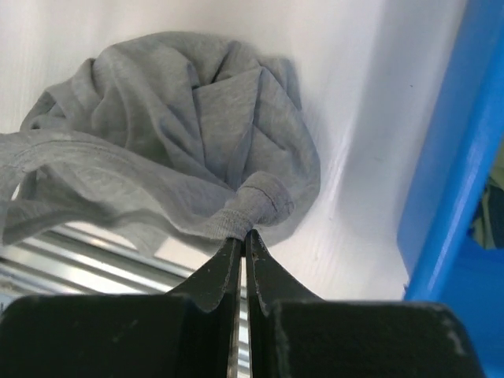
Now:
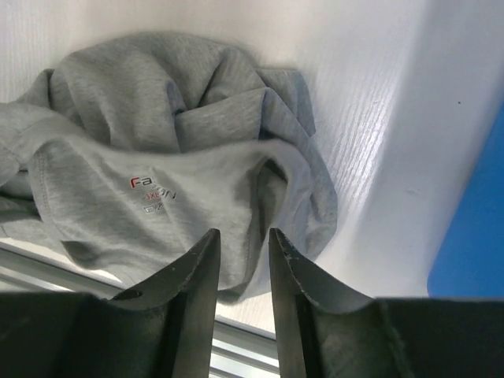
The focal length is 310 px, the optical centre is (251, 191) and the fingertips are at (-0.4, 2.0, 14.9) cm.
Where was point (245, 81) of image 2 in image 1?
[247, 64]
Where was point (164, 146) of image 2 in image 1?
[184, 109]
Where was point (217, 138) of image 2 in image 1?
[224, 106]
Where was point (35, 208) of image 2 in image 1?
[63, 182]
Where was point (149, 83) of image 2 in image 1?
[172, 65]
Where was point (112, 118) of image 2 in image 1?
[142, 90]
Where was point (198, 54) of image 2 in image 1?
[211, 46]
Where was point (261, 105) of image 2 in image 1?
[259, 78]
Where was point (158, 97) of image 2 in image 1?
[180, 73]
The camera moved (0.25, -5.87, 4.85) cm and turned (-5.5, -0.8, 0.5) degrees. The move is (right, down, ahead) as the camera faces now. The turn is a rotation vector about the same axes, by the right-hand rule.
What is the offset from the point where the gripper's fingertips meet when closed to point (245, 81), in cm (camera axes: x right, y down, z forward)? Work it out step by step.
Same point in image 1: (247, 64)
Lens distortion: small
Without the rotation = (247, 64) rotated by (5.5, 0.8, -0.5) degrees = (250, 28)
Shift in y = 28 - 81 = -53 px
Pixels from centre = 28 - 191 = -163 px
Depth = (focal length * move down - pixels from centre * move ahead) / shift = (310 * (-5.87) - (-163) * 4.85) / (-53) = (-1819.7 - (-790.55)) / (-53) = -1029.15 / (-53) = 19.4 cm
Right of the camera = (x - centre x) * depth / focal length = (245 - 251) * 19.4 / 310 = -0.4 cm
Down from the camera = (y - centre y) * depth / focal length = (81 - 191) * 19.4 / 310 = -6.9 cm
Offset = (right, down, depth) - fingertips = (-0.4, -6.9, 19.4) - (-0.4, 2.0, 14.9) = (0.0, -8.9, 4.5) cm
Would closing now pinch that exact spot? no
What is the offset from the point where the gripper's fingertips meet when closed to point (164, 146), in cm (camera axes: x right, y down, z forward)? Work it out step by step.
Same point in image 1: (184, 109)
Lens distortion: small
Without the rotation = (184, 109) rotated by (5.5, 0.8, -0.5) degrees = (186, 77)
Shift in y = 77 - 146 = -69 px
Pixels from centre = 77 - 191 = -114 px
Depth = (focal length * move down - pixels from centre * move ahead) / shift = (310 * (-5.87) - (-114) * 4.85) / (-69) = (-1819.7 - (-552.9)) / (-69) = -1266.8 / (-69) = 18.4 cm
Right of the camera = (x - centre x) * depth / focal length = (164 - 251) * 18.4 / 310 = -5.2 cm
Down from the camera = (y - centre y) * depth / focal length = (146 - 191) * 18.4 / 310 = -2.7 cm
Offset = (right, down, depth) - fingertips = (-5.2, -2.7, 18.4) - (-0.4, 2.0, 14.9) = (-4.8, -4.7, 3.5) cm
Would closing now pinch that exact spot? no
